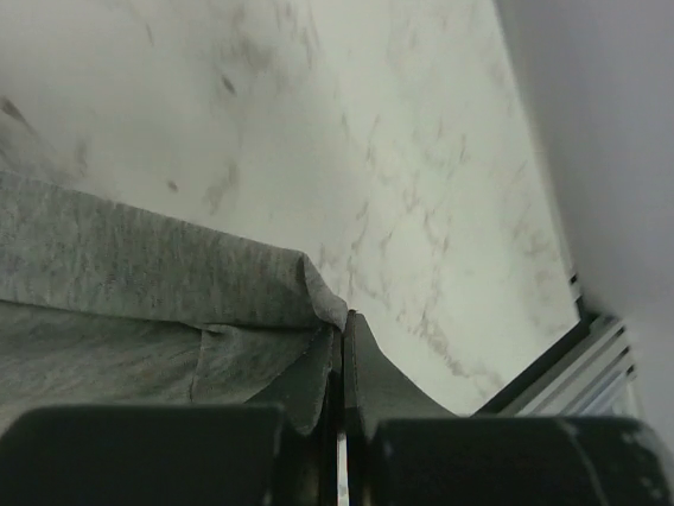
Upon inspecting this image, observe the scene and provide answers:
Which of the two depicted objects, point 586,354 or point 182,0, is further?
point 586,354

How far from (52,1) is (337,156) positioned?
0.660ft

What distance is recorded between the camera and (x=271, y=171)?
0.341m

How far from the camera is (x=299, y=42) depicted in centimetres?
34.6

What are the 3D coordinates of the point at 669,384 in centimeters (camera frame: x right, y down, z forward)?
(40.5, 16.0, 54.5)

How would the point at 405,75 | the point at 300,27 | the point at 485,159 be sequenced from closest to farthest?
the point at 300,27 → the point at 405,75 → the point at 485,159

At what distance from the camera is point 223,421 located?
33 millimetres

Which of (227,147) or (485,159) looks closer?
(227,147)

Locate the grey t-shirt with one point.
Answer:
(128, 290)

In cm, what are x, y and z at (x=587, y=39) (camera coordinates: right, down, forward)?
(24.3, -20.7, 44.7)

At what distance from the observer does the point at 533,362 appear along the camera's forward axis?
501mm

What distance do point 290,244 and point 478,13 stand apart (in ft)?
0.919

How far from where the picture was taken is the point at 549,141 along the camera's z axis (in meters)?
0.520

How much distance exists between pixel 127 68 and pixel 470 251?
316 millimetres

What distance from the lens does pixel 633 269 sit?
0.515m

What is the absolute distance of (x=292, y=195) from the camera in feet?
1.149

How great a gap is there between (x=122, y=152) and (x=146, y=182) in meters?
0.022

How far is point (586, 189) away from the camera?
516mm
